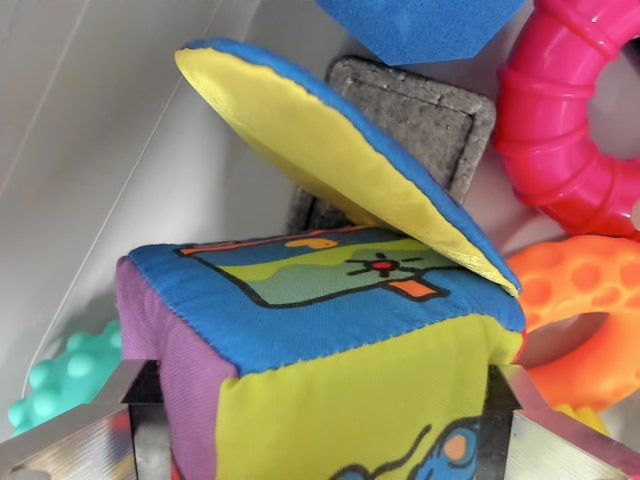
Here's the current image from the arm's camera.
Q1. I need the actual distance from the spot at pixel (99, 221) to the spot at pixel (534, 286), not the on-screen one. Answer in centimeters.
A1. approx. 13.5 cm

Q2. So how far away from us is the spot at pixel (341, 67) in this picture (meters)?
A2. approx. 0.149 m

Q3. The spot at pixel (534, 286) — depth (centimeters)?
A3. approx. 14.5 cm

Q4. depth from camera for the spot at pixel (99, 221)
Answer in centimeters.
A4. approx. 16.4 cm

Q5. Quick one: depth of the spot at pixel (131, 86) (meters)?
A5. approx. 0.129 m

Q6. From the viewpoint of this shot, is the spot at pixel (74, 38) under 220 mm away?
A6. yes

